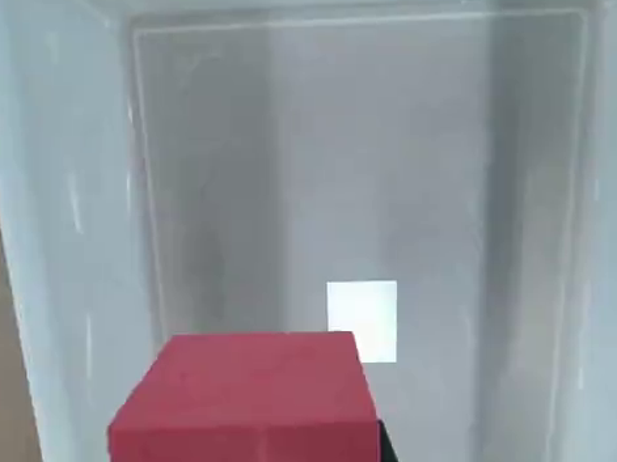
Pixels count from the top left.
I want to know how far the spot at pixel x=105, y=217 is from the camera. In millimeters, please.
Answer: Looks like 220mm.
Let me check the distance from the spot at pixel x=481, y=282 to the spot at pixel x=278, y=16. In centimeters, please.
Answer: Roughly 15.8cm in a straight line.
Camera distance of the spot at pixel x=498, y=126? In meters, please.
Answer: Roughly 0.241m.
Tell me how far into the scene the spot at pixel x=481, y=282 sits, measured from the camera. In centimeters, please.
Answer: Depth: 25.4cm.
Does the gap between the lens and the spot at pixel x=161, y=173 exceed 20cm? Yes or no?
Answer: yes
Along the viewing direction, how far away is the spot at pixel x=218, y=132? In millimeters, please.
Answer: Close to 243mm.
